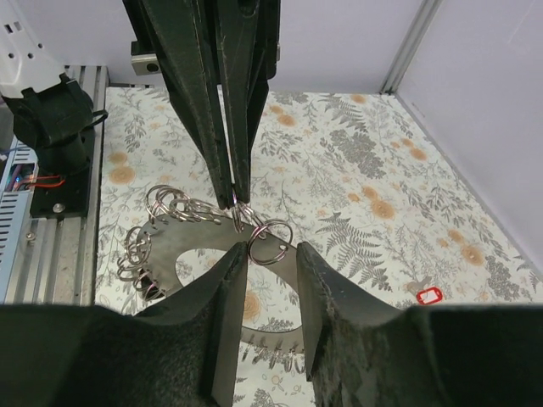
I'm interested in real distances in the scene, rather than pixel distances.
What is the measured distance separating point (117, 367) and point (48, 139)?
473 millimetres

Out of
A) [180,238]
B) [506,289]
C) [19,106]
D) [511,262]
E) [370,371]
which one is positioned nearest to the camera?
[370,371]

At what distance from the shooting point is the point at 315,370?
9.6 centimetres

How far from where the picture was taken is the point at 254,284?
0.461 meters

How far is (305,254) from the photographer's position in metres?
0.129

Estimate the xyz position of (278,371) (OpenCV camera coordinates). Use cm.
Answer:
(0.5, 19.6, 39.4)

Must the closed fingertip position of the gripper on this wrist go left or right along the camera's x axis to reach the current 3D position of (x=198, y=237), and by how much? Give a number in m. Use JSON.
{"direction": "left", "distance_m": 0.038}

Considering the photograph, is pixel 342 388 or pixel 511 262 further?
pixel 511 262

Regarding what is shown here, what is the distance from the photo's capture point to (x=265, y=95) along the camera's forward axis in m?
0.182

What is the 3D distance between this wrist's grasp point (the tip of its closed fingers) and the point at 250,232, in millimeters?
16

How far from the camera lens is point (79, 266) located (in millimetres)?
426

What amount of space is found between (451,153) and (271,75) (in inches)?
28.09

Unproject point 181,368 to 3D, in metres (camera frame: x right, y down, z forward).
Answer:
(-0.016, 0.028, 0.057)

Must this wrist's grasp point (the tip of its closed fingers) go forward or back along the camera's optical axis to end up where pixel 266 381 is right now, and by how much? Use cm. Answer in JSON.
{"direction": "forward", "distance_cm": 23.5}

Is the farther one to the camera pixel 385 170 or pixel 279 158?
pixel 385 170

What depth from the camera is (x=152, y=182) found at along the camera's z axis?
537 millimetres

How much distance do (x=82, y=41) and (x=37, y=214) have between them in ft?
1.354

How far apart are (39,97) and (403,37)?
0.815 meters

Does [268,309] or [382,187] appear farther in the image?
[382,187]

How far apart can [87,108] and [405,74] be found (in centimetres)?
79.0

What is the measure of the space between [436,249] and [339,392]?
0.567m

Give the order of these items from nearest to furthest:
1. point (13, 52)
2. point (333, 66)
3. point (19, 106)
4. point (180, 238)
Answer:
point (180, 238), point (13, 52), point (19, 106), point (333, 66)

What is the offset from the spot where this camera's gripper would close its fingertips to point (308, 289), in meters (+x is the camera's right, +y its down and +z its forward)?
(0.012, 0.009, -0.039)

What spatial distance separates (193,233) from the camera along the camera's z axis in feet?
0.548

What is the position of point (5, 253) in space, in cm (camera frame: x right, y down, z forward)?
(-34.2, 5.9, 41.7)

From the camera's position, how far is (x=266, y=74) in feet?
0.606

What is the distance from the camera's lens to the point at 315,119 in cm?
74.3
